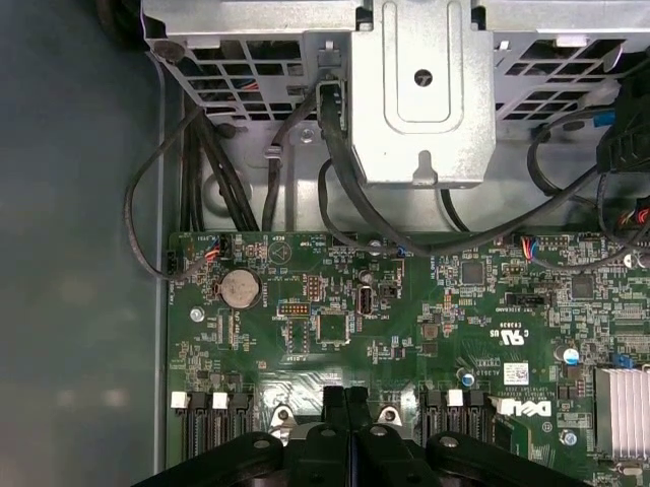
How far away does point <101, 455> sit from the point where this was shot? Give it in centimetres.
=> Roughly 15.8 cm.
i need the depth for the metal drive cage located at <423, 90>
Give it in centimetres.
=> About 13.5 cm.
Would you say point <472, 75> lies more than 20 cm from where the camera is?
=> no
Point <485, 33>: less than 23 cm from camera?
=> yes
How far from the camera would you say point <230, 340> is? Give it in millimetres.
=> Estimated at 214 mm.
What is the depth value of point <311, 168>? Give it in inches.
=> Roughly 9.1 in.
